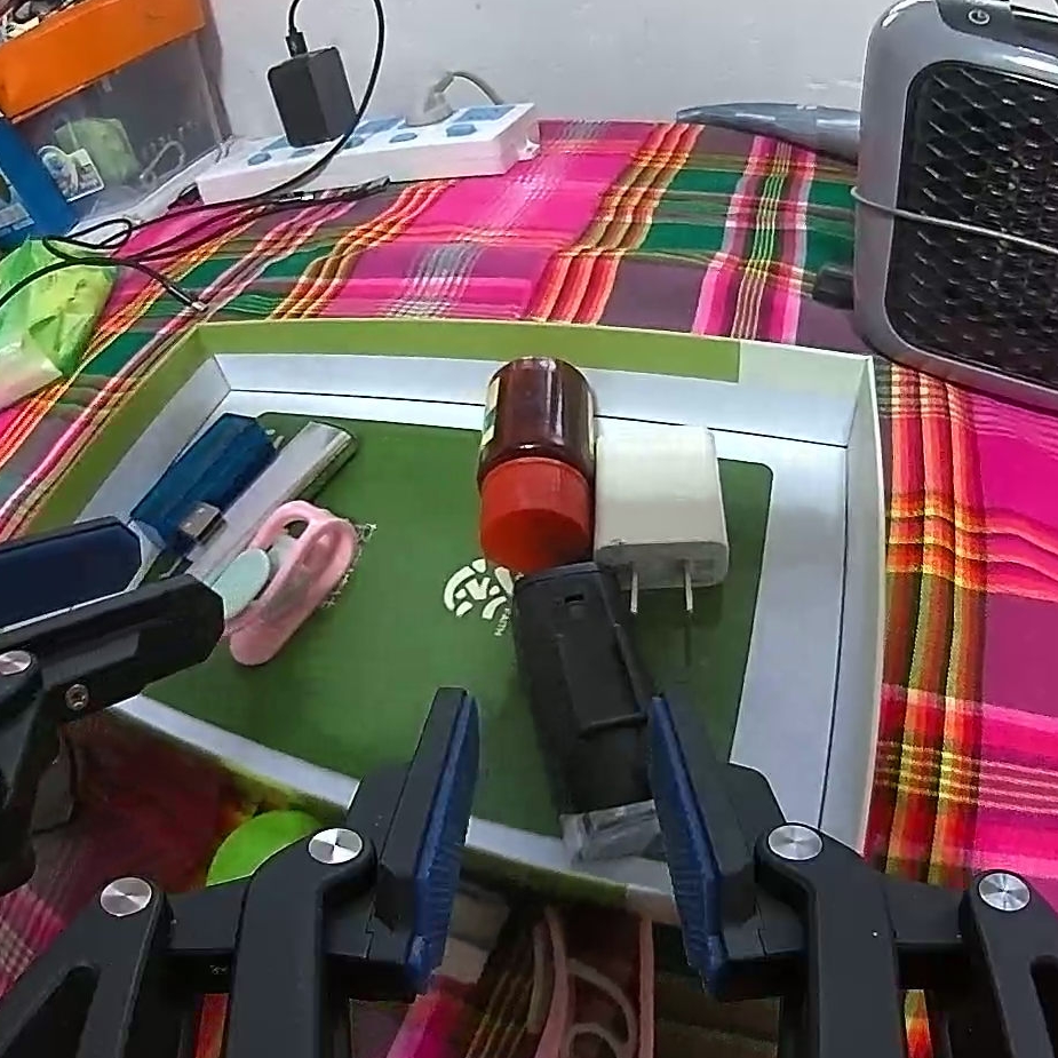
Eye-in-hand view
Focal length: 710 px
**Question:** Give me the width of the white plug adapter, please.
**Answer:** about 3.2 cm

